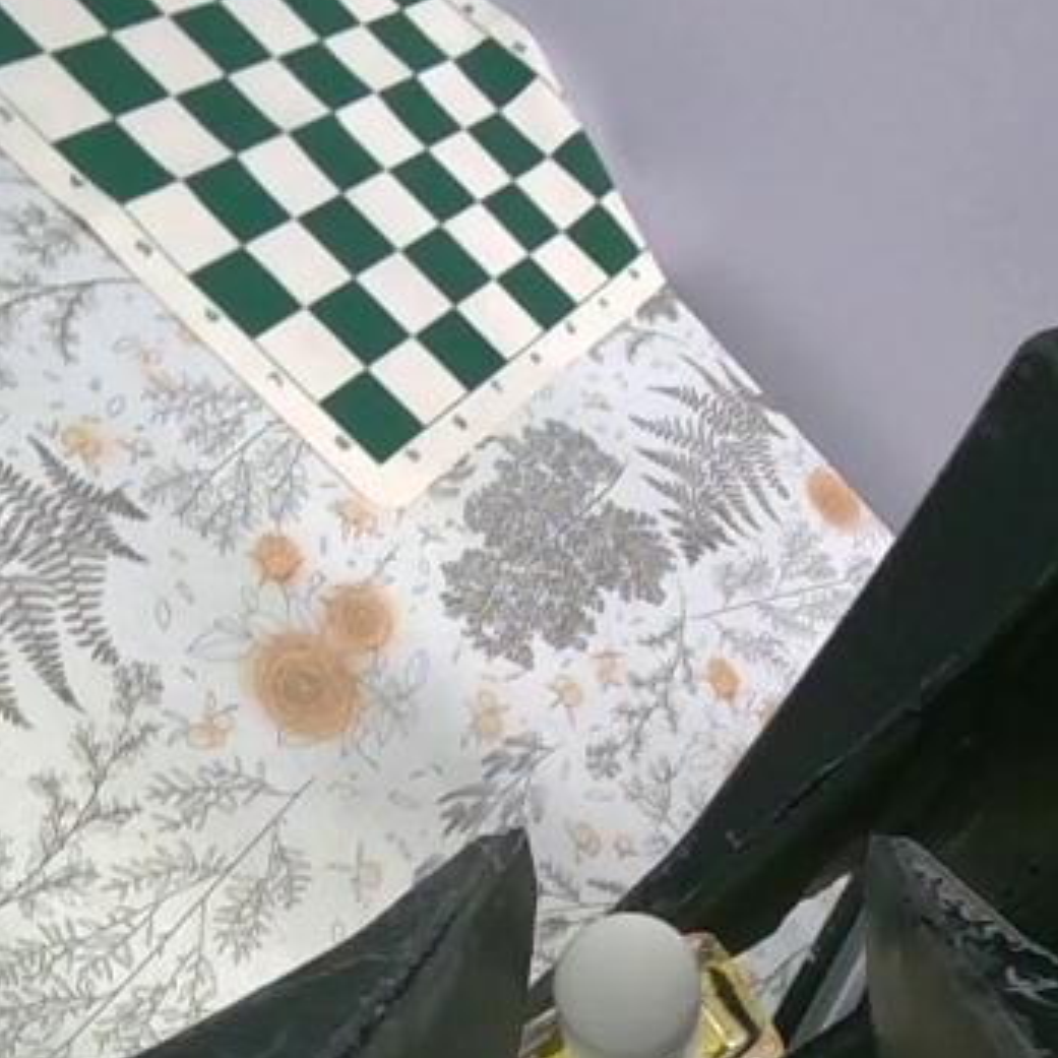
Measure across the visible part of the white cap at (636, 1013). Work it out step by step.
True span ≈ 1.5 cm
Endpoints: (556, 1013), (699, 1013)
Span in pixels = 699 - 556 = 143 px
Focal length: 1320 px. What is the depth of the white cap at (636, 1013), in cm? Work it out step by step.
Depth = focal length * true span / span in pixels = 1320 * 1.5 / 143 = 13.8 cm
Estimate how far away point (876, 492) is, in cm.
81.2
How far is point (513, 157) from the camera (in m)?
0.721
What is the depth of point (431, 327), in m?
0.623
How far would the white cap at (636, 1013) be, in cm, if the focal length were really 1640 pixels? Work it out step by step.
Depth = focal length * true span / span in pixels = 1640 * 1.5 / 143 = 17.2 cm
